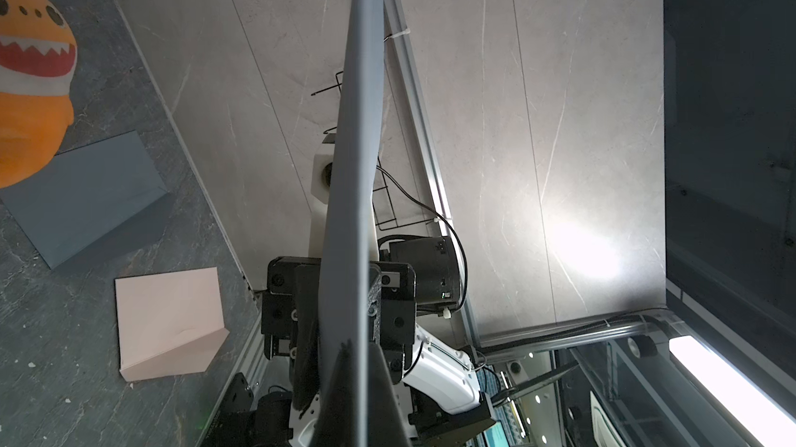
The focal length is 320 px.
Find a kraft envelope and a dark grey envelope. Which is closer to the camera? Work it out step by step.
Kraft envelope: pixel (168, 307), depth ~ 51.0 cm
Dark grey envelope: pixel (92, 206), depth ~ 43.4 cm
Depths: 43.4 < 51.0
Answer: dark grey envelope
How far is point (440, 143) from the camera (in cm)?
67.6
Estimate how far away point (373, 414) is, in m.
0.07
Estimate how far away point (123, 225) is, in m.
0.47
